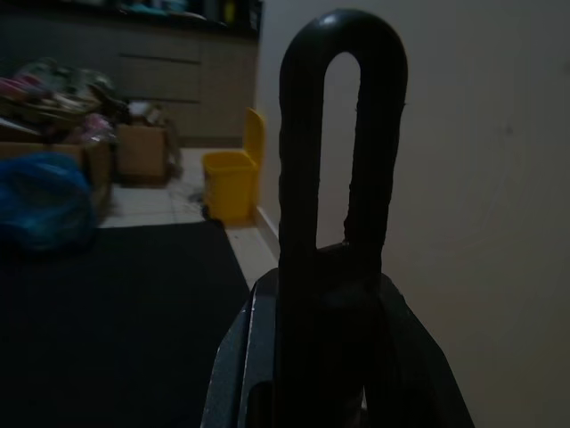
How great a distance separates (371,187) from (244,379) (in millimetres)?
43

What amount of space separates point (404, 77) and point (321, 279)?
0.043 meters

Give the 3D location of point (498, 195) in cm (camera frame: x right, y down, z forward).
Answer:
(32.8, -2.4, 55.2)

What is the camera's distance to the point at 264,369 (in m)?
0.065

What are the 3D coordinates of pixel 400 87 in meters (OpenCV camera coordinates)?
(0.022, -0.023, 0.068)

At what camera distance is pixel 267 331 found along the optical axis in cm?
7.2

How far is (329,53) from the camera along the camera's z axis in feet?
0.211

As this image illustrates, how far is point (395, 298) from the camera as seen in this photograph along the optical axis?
81 millimetres

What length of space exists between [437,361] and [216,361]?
4.2 centimetres

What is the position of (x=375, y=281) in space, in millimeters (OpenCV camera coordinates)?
(19, 15, 77)

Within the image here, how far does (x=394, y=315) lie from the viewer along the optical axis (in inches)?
3.02

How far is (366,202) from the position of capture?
0.071 metres

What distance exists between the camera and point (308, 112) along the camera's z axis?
0.214 feet

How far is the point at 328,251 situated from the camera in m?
0.073

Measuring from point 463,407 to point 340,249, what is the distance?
0.035 m

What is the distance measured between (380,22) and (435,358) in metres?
0.064

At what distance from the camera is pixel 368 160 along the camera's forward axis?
0.228 feet
